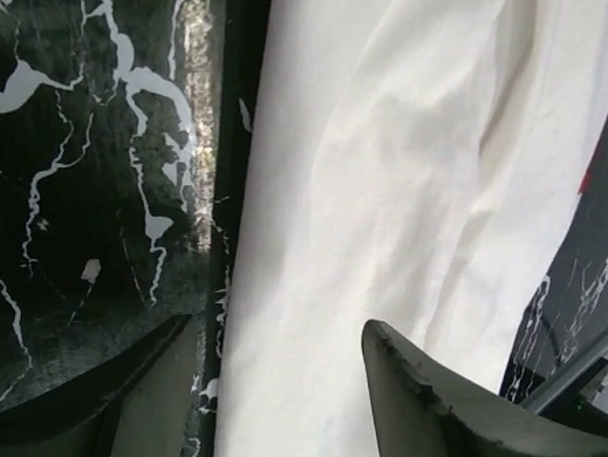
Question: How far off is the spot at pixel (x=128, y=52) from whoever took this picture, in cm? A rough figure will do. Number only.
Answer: 12

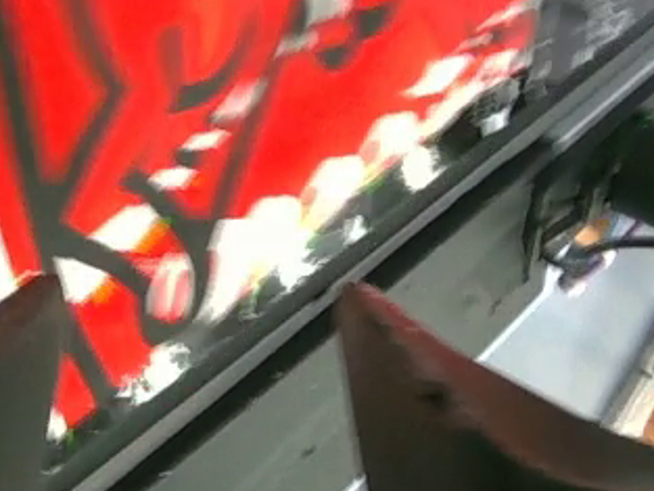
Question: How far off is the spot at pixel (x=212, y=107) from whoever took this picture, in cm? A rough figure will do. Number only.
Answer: 20

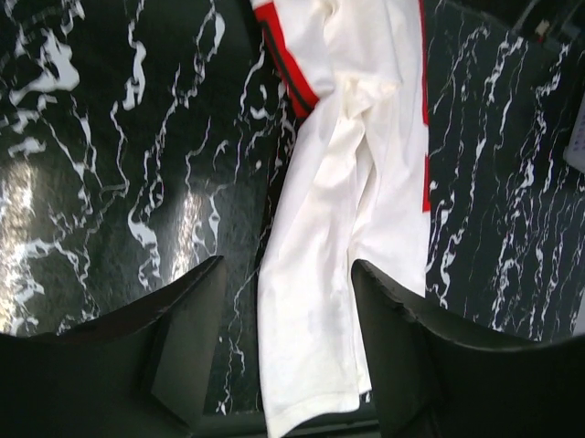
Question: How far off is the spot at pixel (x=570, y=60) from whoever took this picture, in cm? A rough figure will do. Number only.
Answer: 55

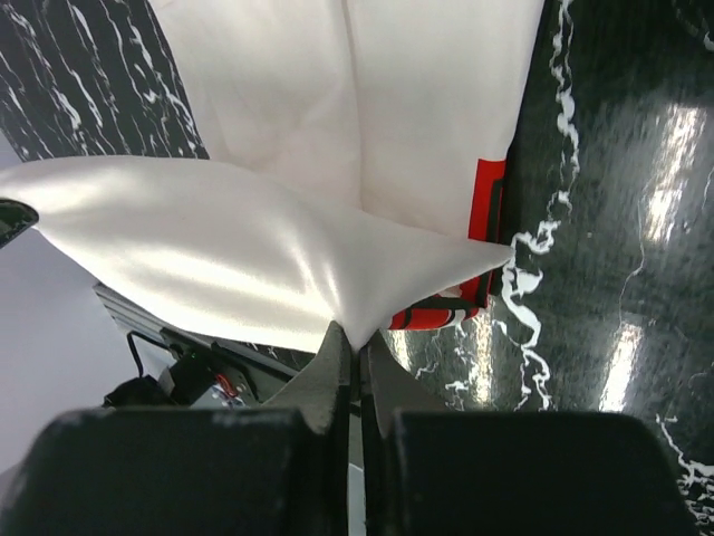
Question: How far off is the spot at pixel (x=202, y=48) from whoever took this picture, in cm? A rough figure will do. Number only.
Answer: 29

